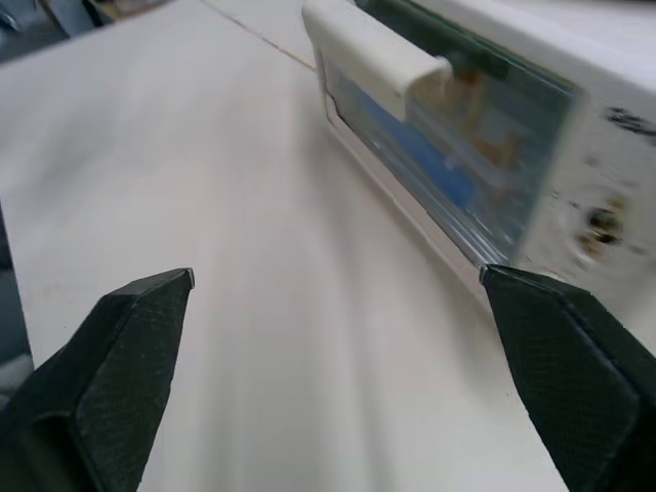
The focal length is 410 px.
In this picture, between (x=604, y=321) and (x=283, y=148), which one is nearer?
(x=604, y=321)

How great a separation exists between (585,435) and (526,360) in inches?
0.74

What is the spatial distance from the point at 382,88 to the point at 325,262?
0.492 ft

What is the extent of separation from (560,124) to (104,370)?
16.8cm

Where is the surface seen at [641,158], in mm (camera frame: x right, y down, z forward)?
(101, -27, 127)

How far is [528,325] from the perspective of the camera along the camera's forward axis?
81mm

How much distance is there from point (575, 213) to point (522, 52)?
66mm

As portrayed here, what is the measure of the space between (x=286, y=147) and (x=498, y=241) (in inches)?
10.23

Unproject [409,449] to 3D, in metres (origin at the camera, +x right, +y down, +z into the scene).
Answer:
(0.051, 0.119, 0.231)

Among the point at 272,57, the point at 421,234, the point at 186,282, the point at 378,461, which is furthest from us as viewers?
the point at 272,57

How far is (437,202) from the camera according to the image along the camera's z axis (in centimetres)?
26.6

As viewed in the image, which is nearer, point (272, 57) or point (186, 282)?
point (186, 282)

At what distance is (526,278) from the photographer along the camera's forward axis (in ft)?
0.278

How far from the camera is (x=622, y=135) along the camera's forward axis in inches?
5.10

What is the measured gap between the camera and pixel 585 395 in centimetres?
6.4

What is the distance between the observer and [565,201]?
0.163 meters

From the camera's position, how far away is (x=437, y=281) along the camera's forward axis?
296mm

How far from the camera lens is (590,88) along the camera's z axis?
134mm

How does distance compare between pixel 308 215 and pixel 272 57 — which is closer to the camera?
pixel 308 215

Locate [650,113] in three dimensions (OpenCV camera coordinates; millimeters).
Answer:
(98, -38, 119)

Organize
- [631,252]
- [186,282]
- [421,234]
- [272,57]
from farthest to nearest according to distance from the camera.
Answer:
1. [272,57]
2. [421,234]
3. [631,252]
4. [186,282]

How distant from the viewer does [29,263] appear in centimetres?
36.9

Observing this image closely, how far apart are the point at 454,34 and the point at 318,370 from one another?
0.210m
